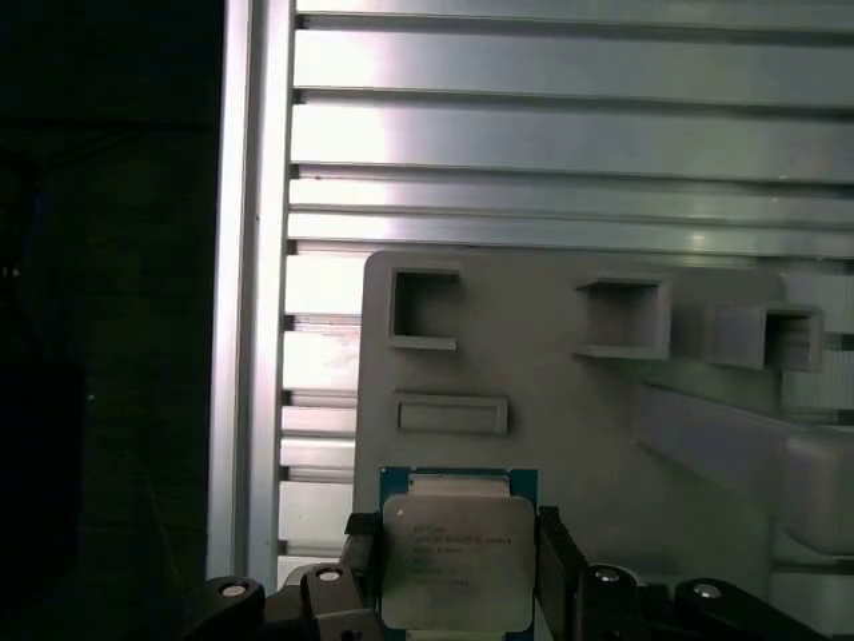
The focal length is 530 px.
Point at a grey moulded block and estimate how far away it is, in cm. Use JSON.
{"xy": [627, 306], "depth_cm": 26.6}
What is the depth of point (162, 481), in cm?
111.9
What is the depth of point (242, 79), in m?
0.278
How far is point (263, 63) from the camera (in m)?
0.280
